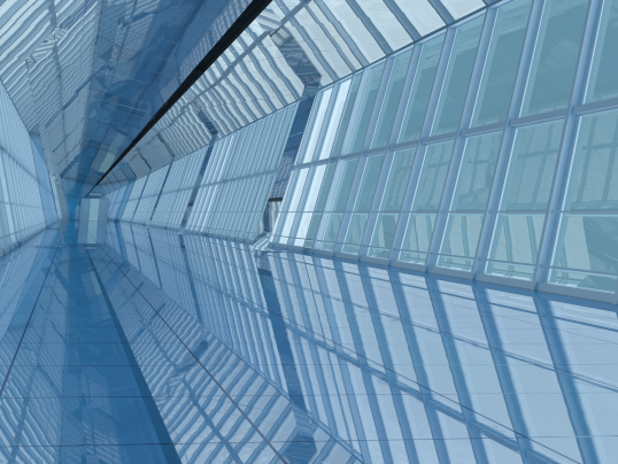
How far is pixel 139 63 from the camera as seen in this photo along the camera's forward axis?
20.5 meters

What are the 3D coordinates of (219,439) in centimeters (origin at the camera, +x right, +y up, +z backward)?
(-33, -71, -403)

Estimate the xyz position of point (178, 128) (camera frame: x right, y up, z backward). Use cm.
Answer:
(-475, 361, -3636)

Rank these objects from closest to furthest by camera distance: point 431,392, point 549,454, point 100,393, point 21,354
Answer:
1. point 549,454
2. point 100,393
3. point 431,392
4. point 21,354

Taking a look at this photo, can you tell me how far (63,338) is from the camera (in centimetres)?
689

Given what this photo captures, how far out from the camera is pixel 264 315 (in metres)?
8.86

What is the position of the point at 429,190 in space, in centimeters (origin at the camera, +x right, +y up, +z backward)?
(416, 143, -3535)

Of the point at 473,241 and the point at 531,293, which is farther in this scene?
the point at 473,241

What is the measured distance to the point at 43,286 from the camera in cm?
1141

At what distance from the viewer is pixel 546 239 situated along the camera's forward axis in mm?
13178

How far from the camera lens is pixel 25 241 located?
78.1 feet

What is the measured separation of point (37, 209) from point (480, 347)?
1840 cm

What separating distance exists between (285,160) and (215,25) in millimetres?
11479

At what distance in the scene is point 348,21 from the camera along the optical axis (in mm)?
16202

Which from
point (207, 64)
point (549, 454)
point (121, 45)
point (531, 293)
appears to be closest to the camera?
point (549, 454)

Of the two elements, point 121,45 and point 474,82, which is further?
point 121,45

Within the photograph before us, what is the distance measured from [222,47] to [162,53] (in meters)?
1.51

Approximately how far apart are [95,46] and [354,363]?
14743 millimetres

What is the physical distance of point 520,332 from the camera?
26.5 ft

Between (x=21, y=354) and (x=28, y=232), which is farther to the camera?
(x=28, y=232)

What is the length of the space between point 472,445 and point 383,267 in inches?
565

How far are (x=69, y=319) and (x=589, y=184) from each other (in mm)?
30931

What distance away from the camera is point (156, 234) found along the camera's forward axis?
41797 millimetres
